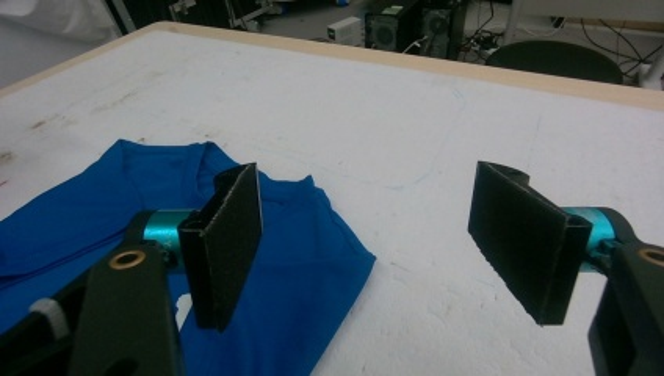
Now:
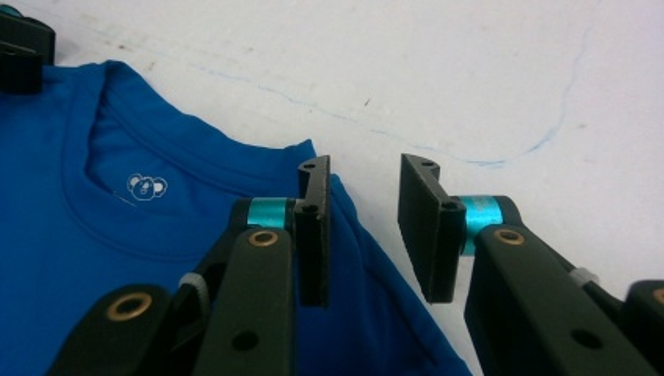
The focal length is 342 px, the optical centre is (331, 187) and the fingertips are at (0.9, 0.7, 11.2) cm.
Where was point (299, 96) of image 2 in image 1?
[305, 160]
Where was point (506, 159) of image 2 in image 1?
[405, 185]
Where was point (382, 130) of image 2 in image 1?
[347, 175]
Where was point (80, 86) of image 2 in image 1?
[192, 153]
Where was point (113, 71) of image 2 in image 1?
[208, 147]
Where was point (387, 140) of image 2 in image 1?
[349, 180]
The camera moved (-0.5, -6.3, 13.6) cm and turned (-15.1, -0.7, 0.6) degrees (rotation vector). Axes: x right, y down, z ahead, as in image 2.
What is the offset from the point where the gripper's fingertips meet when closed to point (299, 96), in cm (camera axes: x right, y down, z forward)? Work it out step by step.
In image 1: (305, 160)
Lens distortion: small
With the camera's turn undone = (305, 160) rotated by (15.1, 0.7, -0.6) degrees = (307, 65)
Shift in y = 65 - 96 = -31 px
Pixels from centre = 65 - 187 = -122 px
Depth = (focal length · move down - pixels from centre · move ahead) / shift = (342 · (-6.3) - (-122) · 13.6) / (-31) = (-2154.6 - (-1659.2)) / (-31) = -495.4 / (-31) = 16.0 cm
Right of the camera = (x - centre x) · depth / focal length = (299 - 331) · 16.0 / 342 = -1.5 cm
Down from the camera = (y - centre y) · depth / focal length = (96 - 187) · 16.0 / 342 = -4.3 cm
Offset = (right, down, depth) - fingertips = (-1.5, -4.3, 16.0) - (0.9, 0.7, 11.2) = (-2.4, -5.0, 4.8) cm
Would the fingertips close on that exact spot? no
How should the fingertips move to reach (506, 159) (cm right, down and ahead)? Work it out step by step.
In image 1: (405, 185)
Lens distortion: small
With the camera's turn undone = (405, 185) rotated by (15.1, 0.7, -0.6) degrees = (412, 92)
Shift in x = 412 - 506 = -94 px
Pixels from centre = 412 - 331 = 81 px
Depth = (focal length · move right - pixels from centre · move ahead) / shift = (342 · (-0.5) - 81 · 13.6) / (-94) = (-171 - 1101.6) / (-94) = -1272.6 / (-94) = 13.5 cm
Right of the camera = (x - centre x) · depth / focal length = (506 - 331) · 13.5 / 342 = 6.9 cm
Down from the camera = (y - centre y) · depth / focal length = (159 - 187) · 13.5 / 342 = -1.1 cm
Offset = (right, down, depth) - fingertips = (6.9, -1.1, 13.5) - (0.9, 0.7, 11.2) = (6.0, -1.8, 2.3) cm
Would the fingertips close on that exact spot? no
